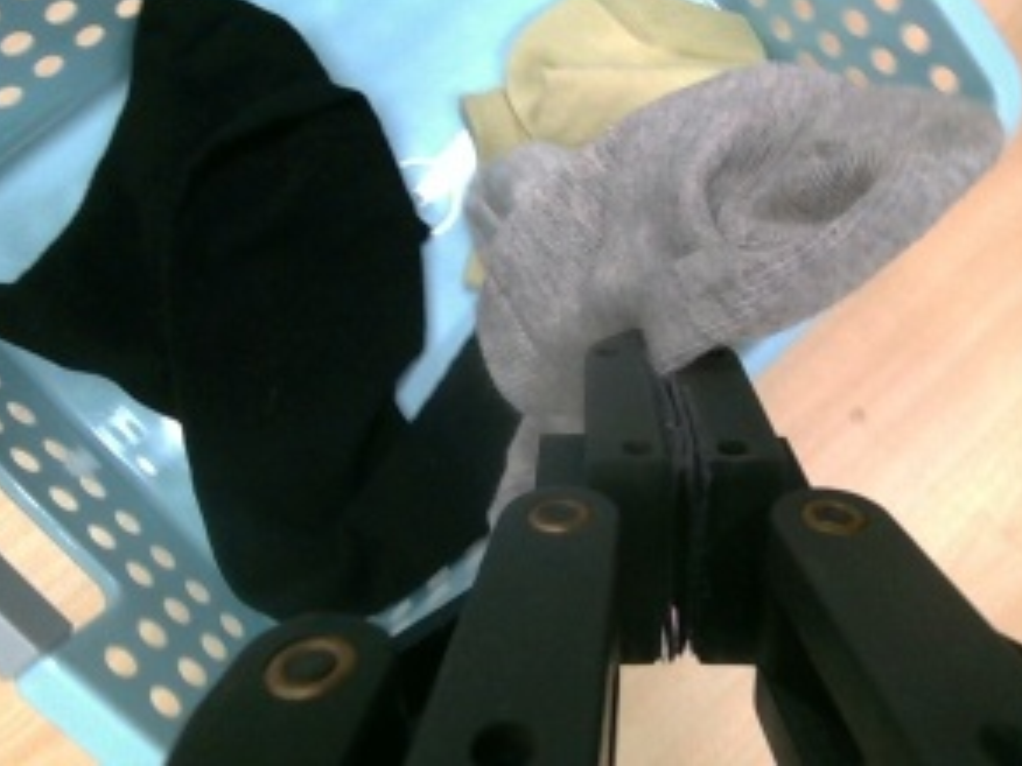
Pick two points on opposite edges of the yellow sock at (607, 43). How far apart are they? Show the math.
Real size ≈ 9.0 cm
Endpoints: (466, 109), (695, 4)
Apparent size = √((695 - 466)² + (109 - 4)²) = 252 px
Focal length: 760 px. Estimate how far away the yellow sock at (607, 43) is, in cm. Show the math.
Distance = focal length × real size / apparent size = 760 × 9.0 / 252 = 27.1 cm
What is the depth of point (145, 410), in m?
0.249
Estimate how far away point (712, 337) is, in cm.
10.3
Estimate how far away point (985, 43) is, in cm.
21.3
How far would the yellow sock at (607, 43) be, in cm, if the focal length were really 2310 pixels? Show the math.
Distance = focal length × real size / apparent size = 2310 × 9.0 / 252 = 82.5 cm
